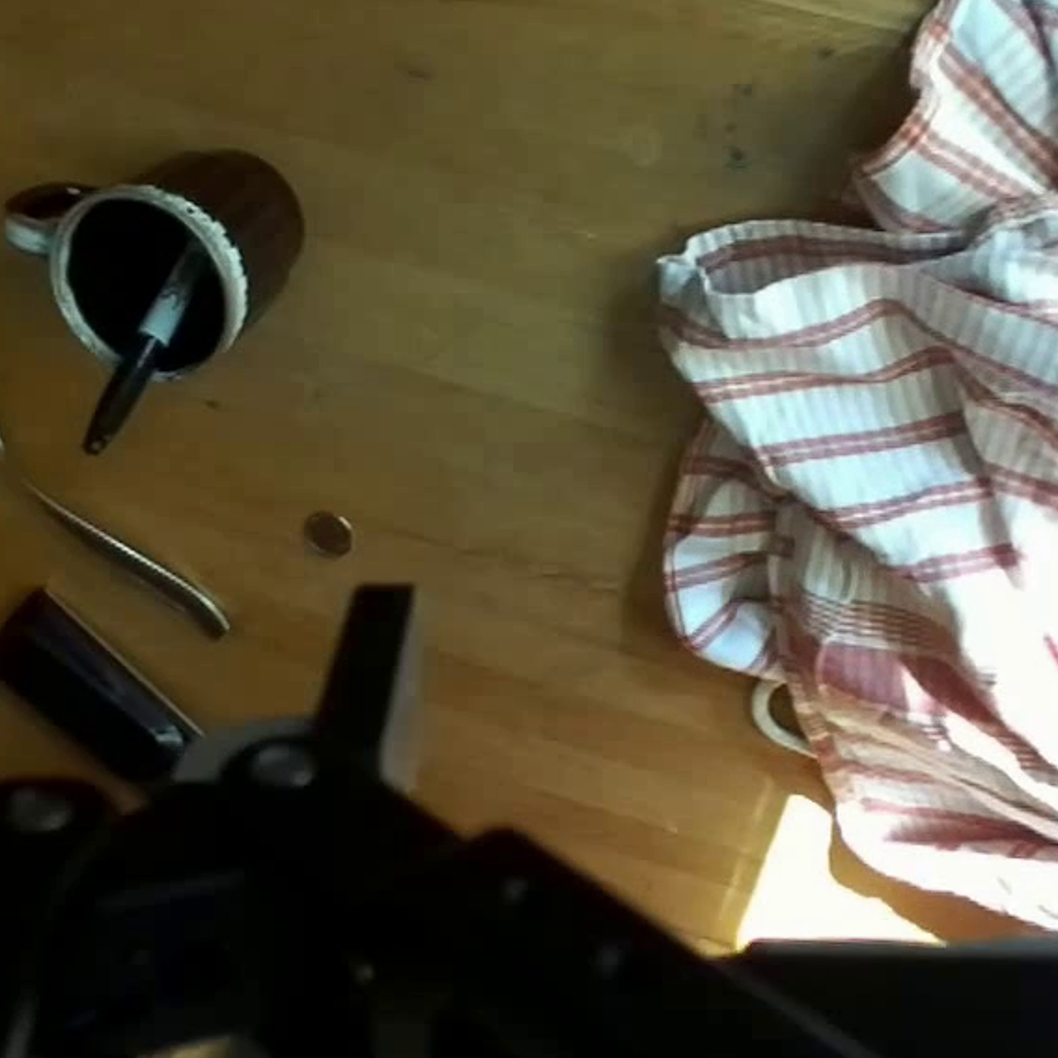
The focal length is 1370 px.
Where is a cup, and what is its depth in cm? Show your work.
Location: (144, 222)
Edges: (65, 319), (303, 231)
Apparent size = √((303 - 65)² + (319 - 231)²) = 254 px
True size ≈ 10.0 cm
Depth = focal length · true size / apparent size = 1370 · 10.0 / 254 = 53.9 cm
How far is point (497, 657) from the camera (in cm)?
65.6
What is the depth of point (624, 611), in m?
0.625
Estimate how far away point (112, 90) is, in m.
0.568
